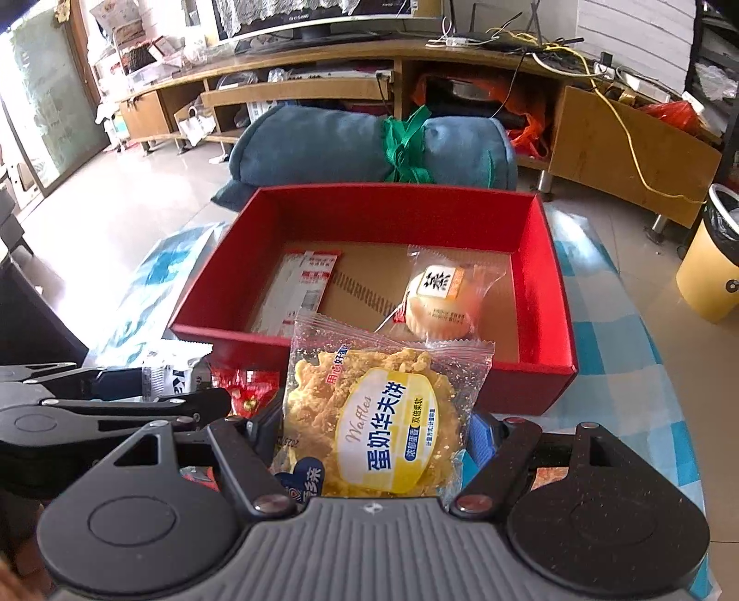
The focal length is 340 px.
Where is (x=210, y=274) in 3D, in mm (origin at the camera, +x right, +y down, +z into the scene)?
(-136, -39, 264)

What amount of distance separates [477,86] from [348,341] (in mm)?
839

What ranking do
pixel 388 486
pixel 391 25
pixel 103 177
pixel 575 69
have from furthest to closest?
pixel 103 177 > pixel 391 25 > pixel 575 69 > pixel 388 486

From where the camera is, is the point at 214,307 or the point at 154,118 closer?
the point at 214,307

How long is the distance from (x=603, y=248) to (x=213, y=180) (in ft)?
3.85

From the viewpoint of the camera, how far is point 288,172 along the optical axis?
1.161 feet

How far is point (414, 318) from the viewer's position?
0.820ft

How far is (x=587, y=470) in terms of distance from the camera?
0.06 m

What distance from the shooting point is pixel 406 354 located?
13.6 centimetres

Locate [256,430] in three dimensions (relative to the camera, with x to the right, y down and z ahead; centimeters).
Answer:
(-3.6, 3.3, 9.8)

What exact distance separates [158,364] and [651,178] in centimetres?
91.6

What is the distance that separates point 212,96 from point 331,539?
124.3 cm

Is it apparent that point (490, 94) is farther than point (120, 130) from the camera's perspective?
No

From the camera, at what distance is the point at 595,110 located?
0.51 meters

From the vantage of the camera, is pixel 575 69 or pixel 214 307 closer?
pixel 214 307

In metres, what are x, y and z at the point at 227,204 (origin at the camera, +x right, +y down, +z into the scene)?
(-0.176, -0.143, 0.375)

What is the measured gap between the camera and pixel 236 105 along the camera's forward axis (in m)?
0.98

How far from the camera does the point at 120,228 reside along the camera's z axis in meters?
0.99

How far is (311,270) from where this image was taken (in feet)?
1.05

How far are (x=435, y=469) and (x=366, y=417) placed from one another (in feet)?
0.10

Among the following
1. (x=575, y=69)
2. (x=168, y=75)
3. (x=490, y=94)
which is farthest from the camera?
(x=168, y=75)

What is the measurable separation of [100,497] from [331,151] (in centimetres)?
39.2

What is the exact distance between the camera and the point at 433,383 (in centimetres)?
12.6
